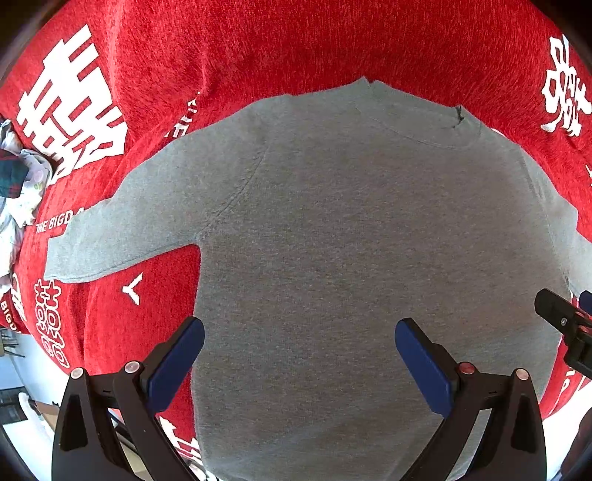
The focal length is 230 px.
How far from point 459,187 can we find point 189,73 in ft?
1.09

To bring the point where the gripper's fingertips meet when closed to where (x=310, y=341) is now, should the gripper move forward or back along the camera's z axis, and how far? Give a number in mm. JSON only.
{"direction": "forward", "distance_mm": 27}

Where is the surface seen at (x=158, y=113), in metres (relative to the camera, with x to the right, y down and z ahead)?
(-0.223, -0.222, 0.263)

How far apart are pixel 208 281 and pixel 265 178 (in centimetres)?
10.2

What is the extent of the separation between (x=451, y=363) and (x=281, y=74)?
297mm

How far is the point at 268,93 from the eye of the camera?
23.5 centimetres

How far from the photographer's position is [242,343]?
16.2 centimetres

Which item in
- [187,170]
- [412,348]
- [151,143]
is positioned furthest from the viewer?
[151,143]

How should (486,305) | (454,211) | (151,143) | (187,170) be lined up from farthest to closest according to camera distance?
(151,143) > (187,170) > (454,211) > (486,305)

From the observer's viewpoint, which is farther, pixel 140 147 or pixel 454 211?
pixel 140 147

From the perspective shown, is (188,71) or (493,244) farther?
(188,71)

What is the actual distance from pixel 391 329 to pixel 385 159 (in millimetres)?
149

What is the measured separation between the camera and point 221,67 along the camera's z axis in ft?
0.62

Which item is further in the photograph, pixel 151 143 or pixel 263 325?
pixel 151 143

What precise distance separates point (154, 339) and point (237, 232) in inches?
5.32

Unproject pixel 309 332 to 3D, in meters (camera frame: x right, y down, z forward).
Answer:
(0.008, 0.058, 0.159)

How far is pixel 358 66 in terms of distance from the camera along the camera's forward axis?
18.7cm

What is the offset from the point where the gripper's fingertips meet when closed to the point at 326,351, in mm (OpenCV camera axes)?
(21, 37, 23)

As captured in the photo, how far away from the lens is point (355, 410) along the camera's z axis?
5.48 inches

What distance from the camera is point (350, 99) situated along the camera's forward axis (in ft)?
0.69

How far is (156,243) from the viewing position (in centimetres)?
19.7

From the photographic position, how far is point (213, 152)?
8.34 inches

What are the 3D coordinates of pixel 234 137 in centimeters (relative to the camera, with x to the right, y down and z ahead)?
(-6.8, -12.1, 21.3)

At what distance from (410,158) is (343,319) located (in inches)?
6.31

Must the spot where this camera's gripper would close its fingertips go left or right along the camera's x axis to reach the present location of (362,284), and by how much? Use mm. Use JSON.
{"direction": "right", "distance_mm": 48}

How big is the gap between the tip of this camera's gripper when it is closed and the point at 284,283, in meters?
0.04

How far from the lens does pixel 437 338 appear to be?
145mm
